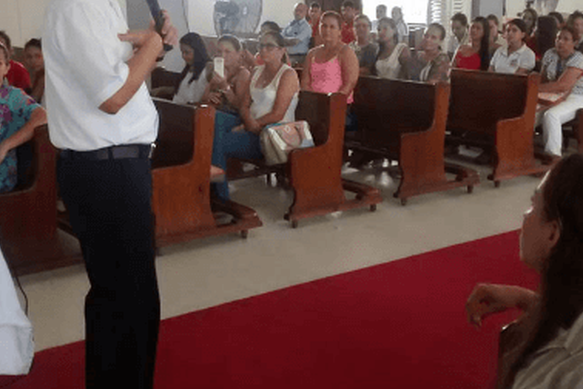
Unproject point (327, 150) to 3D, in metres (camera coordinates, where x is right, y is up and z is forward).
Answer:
(0.21, 0.25, 4.74)

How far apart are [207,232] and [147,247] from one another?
6.86 ft

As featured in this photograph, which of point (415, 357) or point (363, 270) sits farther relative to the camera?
point (363, 270)

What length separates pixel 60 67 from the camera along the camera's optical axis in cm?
210

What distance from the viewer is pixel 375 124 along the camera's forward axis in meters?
5.77

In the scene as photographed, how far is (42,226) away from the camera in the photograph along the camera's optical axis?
3931 millimetres

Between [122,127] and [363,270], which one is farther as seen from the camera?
[363,270]

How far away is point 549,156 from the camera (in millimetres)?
5880

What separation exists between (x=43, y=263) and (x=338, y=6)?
394 inches

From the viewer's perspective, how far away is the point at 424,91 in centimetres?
519

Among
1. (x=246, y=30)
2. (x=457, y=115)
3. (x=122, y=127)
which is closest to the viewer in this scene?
(x=122, y=127)

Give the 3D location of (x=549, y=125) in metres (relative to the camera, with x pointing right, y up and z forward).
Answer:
(1.81, 0.48, 5.89)

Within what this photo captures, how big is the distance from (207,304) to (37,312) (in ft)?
2.32

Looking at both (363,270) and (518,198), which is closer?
(363,270)

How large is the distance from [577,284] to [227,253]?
3.12m

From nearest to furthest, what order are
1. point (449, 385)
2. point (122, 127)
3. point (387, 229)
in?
1. point (122, 127)
2. point (449, 385)
3. point (387, 229)

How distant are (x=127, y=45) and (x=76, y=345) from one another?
4.72ft

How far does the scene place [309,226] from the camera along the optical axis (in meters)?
4.66

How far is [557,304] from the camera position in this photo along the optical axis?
119cm

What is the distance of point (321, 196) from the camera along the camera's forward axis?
4.75m

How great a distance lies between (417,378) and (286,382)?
1.45ft

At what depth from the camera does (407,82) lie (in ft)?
17.5

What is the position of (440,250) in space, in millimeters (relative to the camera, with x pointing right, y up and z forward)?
(742, -280, 4204)
